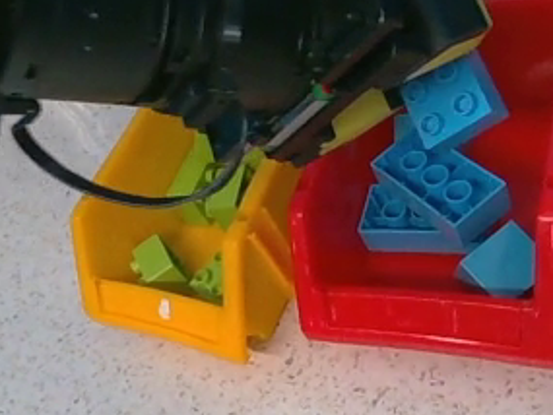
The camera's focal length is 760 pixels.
With the camera held level facing south, which way from centre lies the blue lego located at (x=451, y=101), east or west? West
Suppose a toy car drives from the red plastic bin located at (x=365, y=297) straight to the photo's left side. Does it have to cross the middle of the photo? Yes
To move the studs-up brick located at (x=447, y=189) to the centre of the picture, should it be slid left or right? Left
If the robot turns its camera a little to the right, does the red plastic bin located at (x=365, y=297) move toward the middle of the view? Yes
